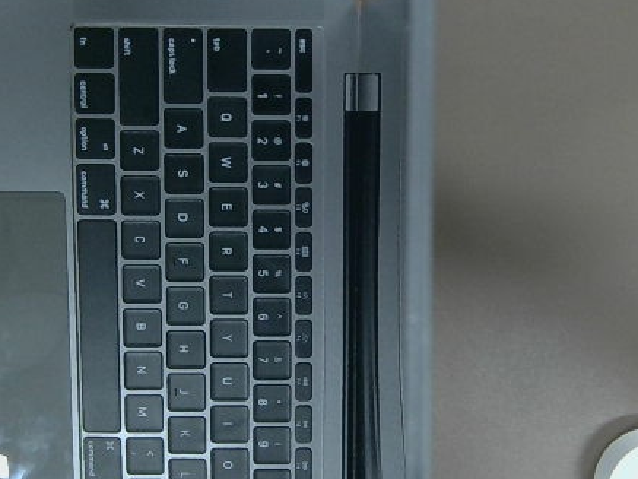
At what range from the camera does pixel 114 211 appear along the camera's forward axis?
0.963ft

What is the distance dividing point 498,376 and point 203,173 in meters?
0.176

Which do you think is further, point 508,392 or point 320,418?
point 508,392

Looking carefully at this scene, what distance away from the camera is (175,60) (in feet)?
0.961

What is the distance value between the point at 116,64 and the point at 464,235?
0.177 m

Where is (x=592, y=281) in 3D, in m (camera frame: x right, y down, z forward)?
(0.137, 0.021, 0.336)

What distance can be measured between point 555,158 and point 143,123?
193 millimetres

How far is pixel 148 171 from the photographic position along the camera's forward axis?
0.292 meters

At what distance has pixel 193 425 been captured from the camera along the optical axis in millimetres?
302

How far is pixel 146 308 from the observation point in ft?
0.975

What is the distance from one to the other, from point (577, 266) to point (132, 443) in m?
0.227

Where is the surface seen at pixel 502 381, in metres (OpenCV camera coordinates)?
(0.093, 0.072, 0.339)

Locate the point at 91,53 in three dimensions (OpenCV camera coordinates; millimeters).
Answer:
(-98, -80, 294)

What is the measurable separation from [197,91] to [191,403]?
0.446ft

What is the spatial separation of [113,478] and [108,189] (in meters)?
0.128

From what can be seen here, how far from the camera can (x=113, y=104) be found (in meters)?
0.292

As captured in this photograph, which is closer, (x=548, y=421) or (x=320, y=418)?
(x=320, y=418)

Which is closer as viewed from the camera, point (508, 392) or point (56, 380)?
point (56, 380)

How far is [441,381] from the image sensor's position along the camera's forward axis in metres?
0.335

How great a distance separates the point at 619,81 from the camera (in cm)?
32.3

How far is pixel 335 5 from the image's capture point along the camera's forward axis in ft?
0.984
